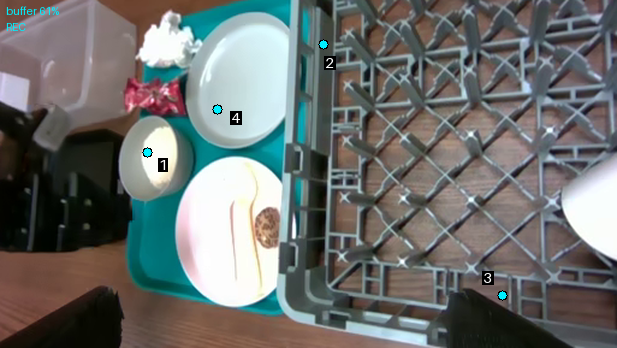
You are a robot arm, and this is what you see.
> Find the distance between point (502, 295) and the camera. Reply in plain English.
Around 37.0 cm.
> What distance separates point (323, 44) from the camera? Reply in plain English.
Approximately 43.4 cm.
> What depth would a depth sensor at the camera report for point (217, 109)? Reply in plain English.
Approximately 54.7 cm.
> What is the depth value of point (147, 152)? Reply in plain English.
It's roughly 58.1 cm from the lens.
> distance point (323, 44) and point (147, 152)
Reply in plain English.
32.2 cm or so.
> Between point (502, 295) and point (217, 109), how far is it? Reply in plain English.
Close to 40.9 cm.
